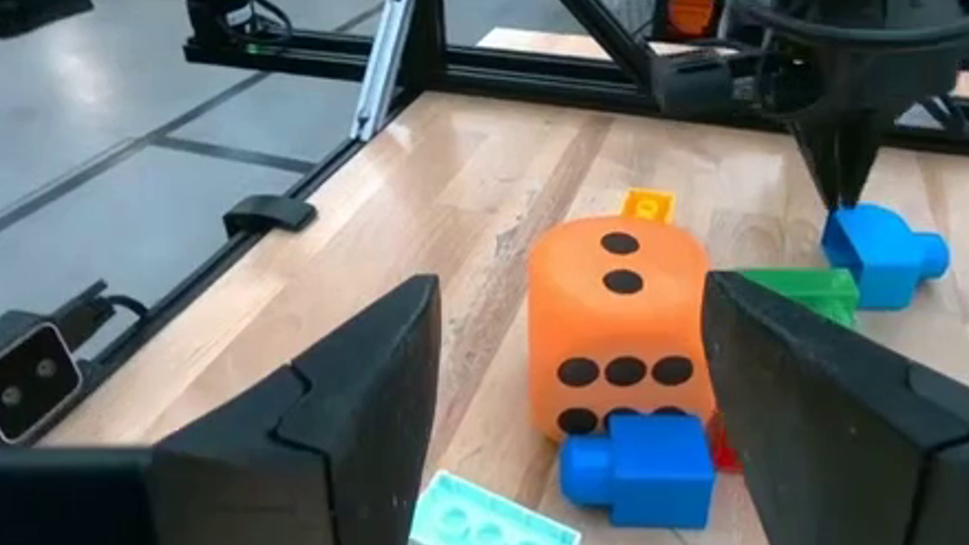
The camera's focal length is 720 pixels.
**Question:** Taking rightward in the camera view as positive, is the sideways position of the blue block at (884, 250) minus that of the gripper negative or positive?
**Answer:** positive

**Question:** Nudge the blue block at (884, 250) a little rightward in the picture: are the die at (619, 318) and the blue block at (884, 250) then closer together or further apart?
**Answer:** further apart

